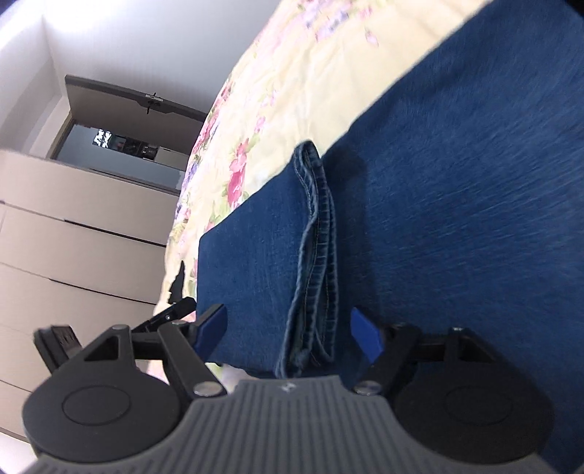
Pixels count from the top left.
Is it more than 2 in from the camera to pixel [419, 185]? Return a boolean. true
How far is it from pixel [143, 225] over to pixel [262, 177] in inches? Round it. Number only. 71
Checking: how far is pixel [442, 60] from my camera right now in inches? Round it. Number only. 5
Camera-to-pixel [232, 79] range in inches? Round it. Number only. 32
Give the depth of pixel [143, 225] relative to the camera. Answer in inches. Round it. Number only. 71
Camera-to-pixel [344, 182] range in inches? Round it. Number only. 8
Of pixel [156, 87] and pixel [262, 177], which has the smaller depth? pixel [262, 177]
